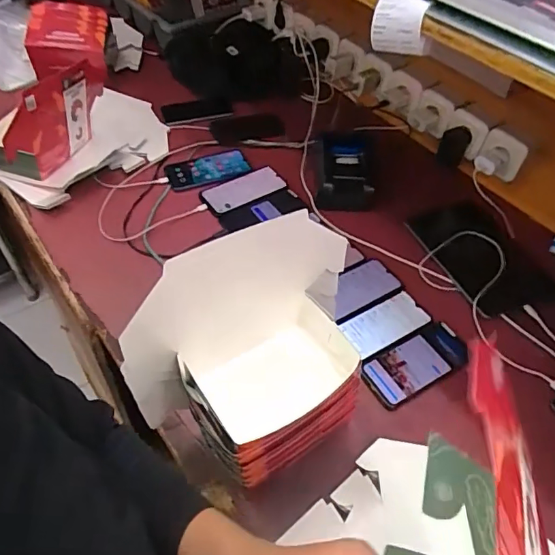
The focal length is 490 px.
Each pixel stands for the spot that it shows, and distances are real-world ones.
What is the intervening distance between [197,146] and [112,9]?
759mm

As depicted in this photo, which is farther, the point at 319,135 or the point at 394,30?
the point at 319,135

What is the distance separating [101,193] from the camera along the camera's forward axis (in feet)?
3.131

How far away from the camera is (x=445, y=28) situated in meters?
0.511

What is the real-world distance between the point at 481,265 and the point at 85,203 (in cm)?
79.0

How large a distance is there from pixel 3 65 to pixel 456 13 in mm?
1149

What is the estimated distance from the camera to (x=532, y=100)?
2.992ft

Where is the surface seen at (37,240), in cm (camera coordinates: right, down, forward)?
(-42.6, -6.6, 85.5)

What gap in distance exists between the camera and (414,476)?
608mm

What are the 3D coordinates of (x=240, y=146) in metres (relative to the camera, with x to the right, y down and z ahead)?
(-0.082, -0.291, 1.088)

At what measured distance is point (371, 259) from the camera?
87.2 centimetres

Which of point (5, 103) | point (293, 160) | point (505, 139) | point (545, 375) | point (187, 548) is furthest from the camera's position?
point (5, 103)

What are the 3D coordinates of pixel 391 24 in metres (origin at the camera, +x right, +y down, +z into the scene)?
(0.125, -0.278, 0.548)

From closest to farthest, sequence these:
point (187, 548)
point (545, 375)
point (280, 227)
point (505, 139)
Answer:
1. point (187, 548)
2. point (280, 227)
3. point (545, 375)
4. point (505, 139)

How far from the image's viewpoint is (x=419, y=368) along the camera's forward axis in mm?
731

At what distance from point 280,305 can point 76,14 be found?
0.963 metres

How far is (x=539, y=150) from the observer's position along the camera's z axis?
0.969 metres

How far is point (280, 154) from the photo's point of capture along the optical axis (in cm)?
106.3

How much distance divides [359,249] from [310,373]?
0.263m

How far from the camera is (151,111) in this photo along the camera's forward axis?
1138 mm

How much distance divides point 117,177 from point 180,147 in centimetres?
16.4

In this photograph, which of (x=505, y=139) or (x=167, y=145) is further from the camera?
(x=167, y=145)

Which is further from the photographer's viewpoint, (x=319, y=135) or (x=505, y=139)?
(x=319, y=135)
